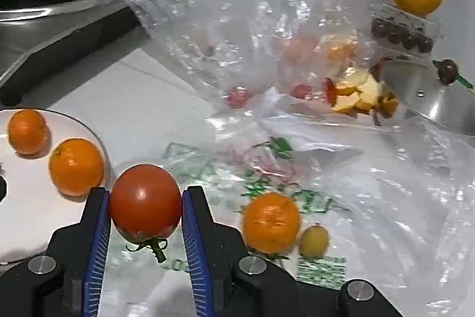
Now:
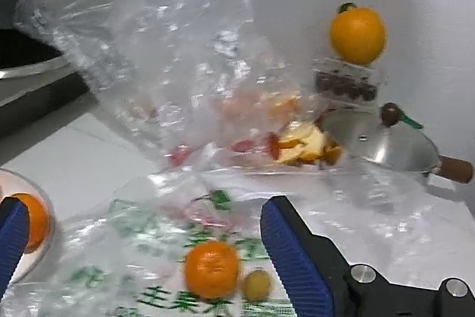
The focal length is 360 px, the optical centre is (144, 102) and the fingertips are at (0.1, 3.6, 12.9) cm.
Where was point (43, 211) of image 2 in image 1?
[97, 156]
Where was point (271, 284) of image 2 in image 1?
[327, 240]
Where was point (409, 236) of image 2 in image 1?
[465, 205]
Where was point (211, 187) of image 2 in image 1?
[272, 134]
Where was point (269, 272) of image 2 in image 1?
[326, 227]
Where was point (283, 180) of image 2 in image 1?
[345, 132]
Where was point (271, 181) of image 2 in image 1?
[334, 133]
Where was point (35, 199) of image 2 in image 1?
[88, 143]
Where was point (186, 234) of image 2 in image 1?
[244, 183]
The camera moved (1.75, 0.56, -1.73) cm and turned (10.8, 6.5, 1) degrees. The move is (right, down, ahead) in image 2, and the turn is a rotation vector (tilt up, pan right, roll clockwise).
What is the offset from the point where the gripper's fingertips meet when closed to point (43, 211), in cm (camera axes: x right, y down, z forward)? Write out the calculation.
In image 1: (97, 156)
Lens distortion: too large to triangulate
Depth by eye ≈ 27.2 cm
Right of the camera ≈ -8.1 cm
Down from the camera ≈ 8.8 cm
From the fingertips = (right, down, depth) − fingertips = (-8.1, 8.8, 27.2) − (0.1, 3.6, 12.9) = (-8.2, 5.2, 14.3) cm
Would the fingertips close on that exact spot? no
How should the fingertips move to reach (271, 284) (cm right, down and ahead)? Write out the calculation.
In image 1: (327, 240)
Lens distortion: too large to triangulate
Depth by eye ≈ 23.7 cm
Right of the camera ≈ 9.7 cm
Down from the camera ≈ 13.8 cm
From the fingertips = (right, down, depth) − fingertips = (9.7, 13.8, 23.7) − (0.1, 3.6, 12.9) = (9.6, 10.2, 10.8) cm
Would the fingertips close on that exact spot? no
